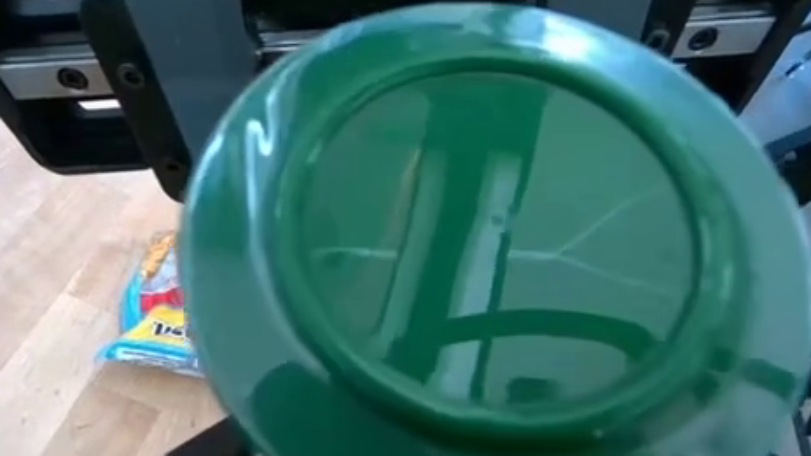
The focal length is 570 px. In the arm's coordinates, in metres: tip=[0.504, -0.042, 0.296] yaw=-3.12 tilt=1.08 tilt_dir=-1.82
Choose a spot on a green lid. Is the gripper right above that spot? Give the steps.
Green lid: pixel (502, 278)
Going straight down, the gripper lands at: (436, 399)
Offset right in the picture ≈ -0.023 m (measured in the arm's xy plane; from this camera angle, the point appears right of the landing spot)
Offset up in the picture ≈ -0.016 m (measured in the arm's xy plane; from this camera angle, the point appears above the landing spot)
Picture right, in the arm's axes = (cos(yaw), sin(yaw)) = (cos(-3.12), sin(-3.12)) = (-1.000, -0.022)
Picture up, in the arm's axes = (-sin(yaw), cos(yaw)) = (0.022, -1.000)
Move = offset right * picture right + offset up * picture up = -0.023 * (-1.000, -0.022) + (-0.016) * (0.022, -1.000) = (0.023, 0.017) m
Goal = tip + move = (0.504, -0.042) + (0.023, 0.017) = (0.527, -0.025) m
Length of the move = sqrt(0.023^2 + 0.017^2) = 0.029 m
Lined up (within 0.02 m)? 0.029 >= 0.02, so no
